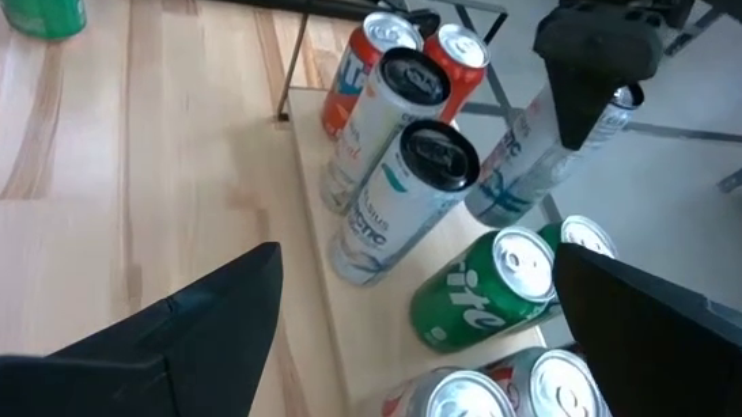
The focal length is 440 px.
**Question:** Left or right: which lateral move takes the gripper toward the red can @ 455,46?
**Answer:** Right.

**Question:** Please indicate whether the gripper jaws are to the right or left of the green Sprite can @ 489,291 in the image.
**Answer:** Left.

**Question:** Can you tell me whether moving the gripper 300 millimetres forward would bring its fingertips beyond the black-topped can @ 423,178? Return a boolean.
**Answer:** True

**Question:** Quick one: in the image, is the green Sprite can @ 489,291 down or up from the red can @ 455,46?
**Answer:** Down.

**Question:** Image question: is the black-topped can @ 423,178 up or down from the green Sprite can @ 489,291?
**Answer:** Up.

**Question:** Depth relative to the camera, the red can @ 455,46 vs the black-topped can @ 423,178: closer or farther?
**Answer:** Farther.

